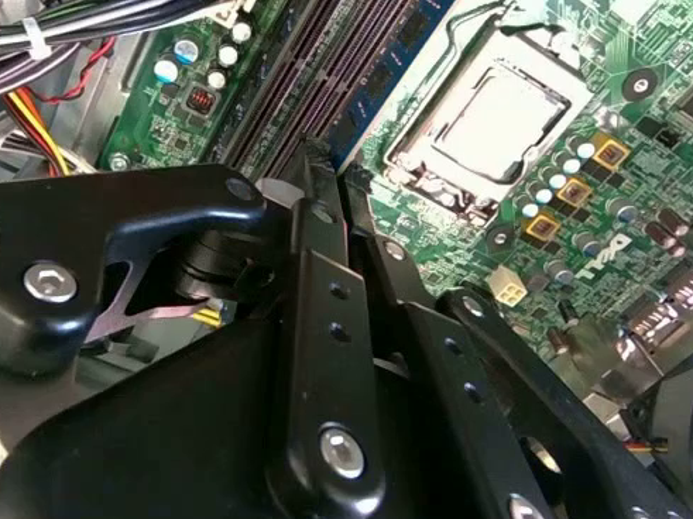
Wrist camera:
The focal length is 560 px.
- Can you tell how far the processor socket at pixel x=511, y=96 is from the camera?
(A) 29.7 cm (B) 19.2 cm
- B
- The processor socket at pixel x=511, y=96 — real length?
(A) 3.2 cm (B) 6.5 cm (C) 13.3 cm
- B
